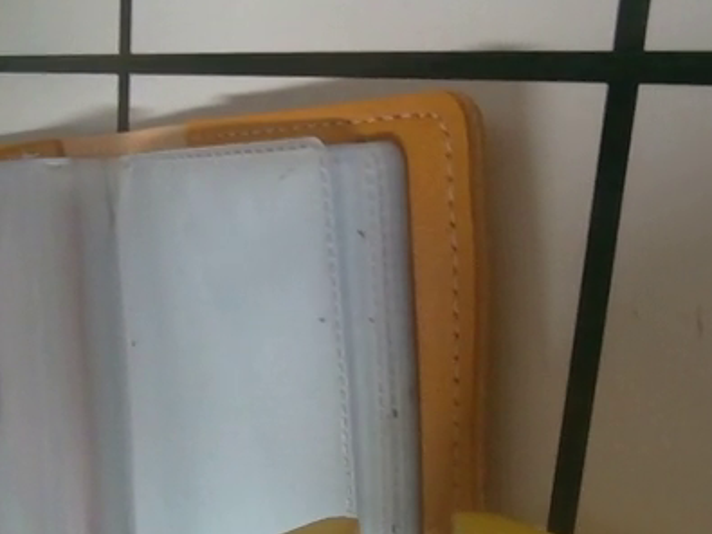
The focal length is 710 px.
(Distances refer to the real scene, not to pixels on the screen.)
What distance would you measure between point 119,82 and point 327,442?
0.285 feet

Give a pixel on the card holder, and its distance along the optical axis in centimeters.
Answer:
(197, 338), 11.9 centimeters

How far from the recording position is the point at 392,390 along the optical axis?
0.322 feet

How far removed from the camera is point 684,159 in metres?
0.08

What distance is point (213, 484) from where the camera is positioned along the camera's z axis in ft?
0.40

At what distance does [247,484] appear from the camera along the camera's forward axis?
115mm

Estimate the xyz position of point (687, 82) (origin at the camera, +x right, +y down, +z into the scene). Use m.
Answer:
(0.039, -0.022, 0.082)

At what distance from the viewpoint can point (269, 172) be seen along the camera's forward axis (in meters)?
0.10

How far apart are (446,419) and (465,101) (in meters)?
0.04

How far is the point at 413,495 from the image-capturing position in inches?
3.88

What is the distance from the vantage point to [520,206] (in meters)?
0.10

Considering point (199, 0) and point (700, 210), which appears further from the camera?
point (199, 0)

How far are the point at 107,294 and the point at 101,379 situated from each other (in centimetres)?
1.7

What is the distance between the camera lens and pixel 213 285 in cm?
11.5

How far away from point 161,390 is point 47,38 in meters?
0.09

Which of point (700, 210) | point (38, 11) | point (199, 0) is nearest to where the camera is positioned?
point (700, 210)

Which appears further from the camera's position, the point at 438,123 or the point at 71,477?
the point at 71,477

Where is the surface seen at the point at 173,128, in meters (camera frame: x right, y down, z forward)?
(-0.032, -0.024, 0.128)
